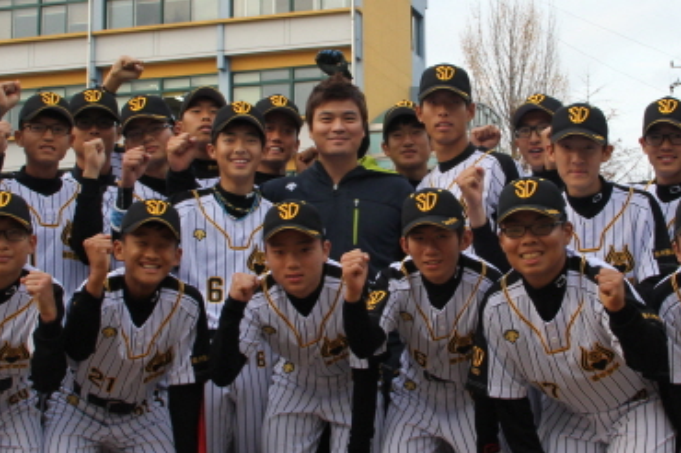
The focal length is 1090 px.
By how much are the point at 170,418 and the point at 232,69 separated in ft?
98.6

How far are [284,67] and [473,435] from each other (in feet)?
97.2

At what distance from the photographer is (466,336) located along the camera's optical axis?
5349mm

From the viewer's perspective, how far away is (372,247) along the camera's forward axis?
6.07 m

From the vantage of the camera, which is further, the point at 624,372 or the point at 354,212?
the point at 354,212

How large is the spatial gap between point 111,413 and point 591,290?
8.16 feet

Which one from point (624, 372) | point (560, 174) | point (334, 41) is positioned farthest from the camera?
point (334, 41)

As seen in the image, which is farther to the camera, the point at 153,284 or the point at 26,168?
the point at 26,168

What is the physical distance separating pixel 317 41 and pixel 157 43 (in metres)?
5.61

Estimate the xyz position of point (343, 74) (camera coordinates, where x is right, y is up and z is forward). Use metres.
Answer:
(0.02, 0.93, 6.63)

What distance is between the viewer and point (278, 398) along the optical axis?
5661mm

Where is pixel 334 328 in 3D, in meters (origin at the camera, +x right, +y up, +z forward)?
(-0.03, -0.51, 5.46)

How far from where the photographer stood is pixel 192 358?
553 centimetres

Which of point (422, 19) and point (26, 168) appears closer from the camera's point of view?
point (26, 168)

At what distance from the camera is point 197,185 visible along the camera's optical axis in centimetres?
660

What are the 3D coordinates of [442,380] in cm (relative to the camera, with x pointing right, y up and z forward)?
(52, -77, 549)

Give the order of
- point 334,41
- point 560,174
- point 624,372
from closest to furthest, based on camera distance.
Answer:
point 624,372 < point 560,174 < point 334,41

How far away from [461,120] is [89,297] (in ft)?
7.91

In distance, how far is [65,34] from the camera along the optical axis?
36534 millimetres

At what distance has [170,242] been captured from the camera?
215 inches

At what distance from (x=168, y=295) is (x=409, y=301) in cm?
122

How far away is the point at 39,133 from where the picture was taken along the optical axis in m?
6.23

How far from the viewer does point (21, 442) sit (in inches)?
214
